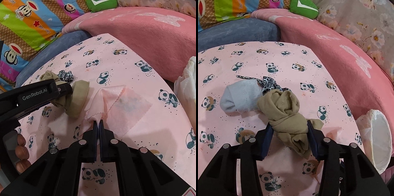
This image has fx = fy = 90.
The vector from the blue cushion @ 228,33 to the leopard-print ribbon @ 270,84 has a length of forty-five centimetres.
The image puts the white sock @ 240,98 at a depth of ten centimetres.
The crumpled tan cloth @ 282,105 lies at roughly nine centimetres from the camera.
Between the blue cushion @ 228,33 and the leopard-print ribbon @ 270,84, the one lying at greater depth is the blue cushion.
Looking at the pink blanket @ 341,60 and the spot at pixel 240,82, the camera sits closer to the spot at pixel 240,82.
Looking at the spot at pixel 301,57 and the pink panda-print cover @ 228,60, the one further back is the spot at pixel 301,57.
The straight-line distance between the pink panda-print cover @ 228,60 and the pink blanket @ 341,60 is thirty-nine centimetres.
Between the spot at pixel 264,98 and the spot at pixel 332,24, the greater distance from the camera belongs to the spot at pixel 332,24.
